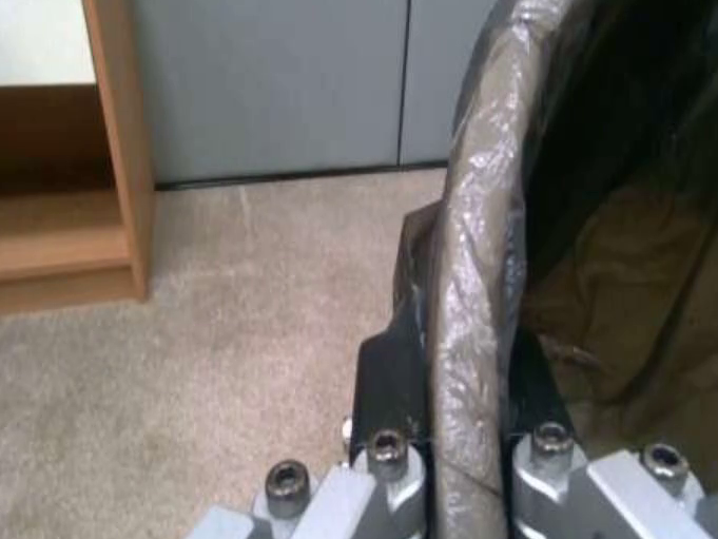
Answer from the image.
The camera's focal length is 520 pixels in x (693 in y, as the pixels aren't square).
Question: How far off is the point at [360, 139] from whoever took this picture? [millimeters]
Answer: around 1200 mm

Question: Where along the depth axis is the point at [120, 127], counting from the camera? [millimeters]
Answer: around 805 mm

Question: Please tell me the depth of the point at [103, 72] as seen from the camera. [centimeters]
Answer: around 72.7 cm

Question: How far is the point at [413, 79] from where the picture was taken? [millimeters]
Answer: around 1163 mm

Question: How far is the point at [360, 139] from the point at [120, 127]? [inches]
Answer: around 21.3 in

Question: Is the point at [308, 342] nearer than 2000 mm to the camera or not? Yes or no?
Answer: yes

